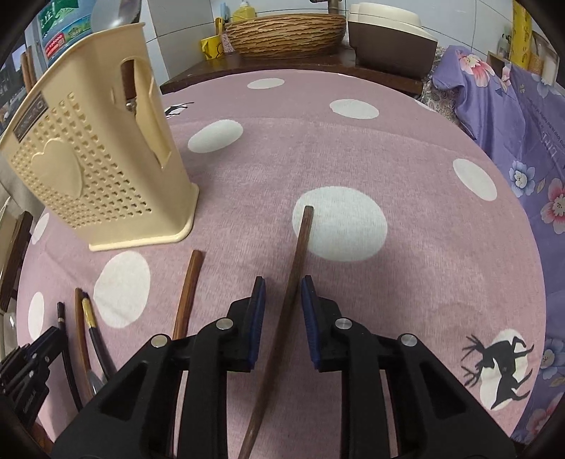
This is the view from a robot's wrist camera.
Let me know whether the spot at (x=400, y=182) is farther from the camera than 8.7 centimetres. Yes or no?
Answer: Yes
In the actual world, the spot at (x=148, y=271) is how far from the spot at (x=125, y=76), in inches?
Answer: Around 5.4 inches, point to point.
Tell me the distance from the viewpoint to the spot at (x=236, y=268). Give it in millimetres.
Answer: I'd estimate 140 millimetres.
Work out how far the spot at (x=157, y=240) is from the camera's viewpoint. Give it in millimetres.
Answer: It's about 155 millimetres away.
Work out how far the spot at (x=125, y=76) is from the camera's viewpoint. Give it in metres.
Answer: 0.073 metres from the camera.
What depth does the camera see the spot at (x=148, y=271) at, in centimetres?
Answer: Approximately 14.4 centimetres.
